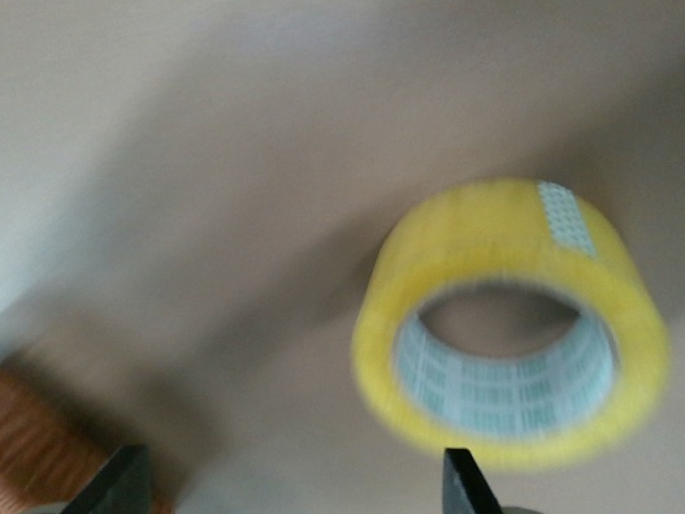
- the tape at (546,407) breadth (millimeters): 110
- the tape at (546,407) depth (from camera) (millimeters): 209
